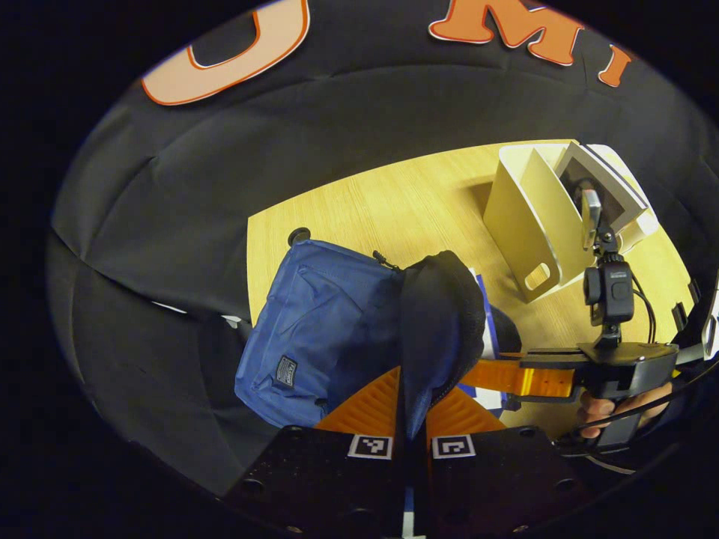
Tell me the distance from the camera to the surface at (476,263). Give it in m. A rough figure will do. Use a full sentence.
In this image, the depth of the surface at (476,263) is roughly 0.40 meters.
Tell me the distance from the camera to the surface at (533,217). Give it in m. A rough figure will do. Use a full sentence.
In this image, the depth of the surface at (533,217) is roughly 0.22 meters.
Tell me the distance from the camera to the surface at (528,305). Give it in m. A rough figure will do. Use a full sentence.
In this image, the depth of the surface at (528,305) is roughly 0.34 meters.
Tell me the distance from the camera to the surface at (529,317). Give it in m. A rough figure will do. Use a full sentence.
In this image, the depth of the surface at (529,317) is roughly 0.33 meters.
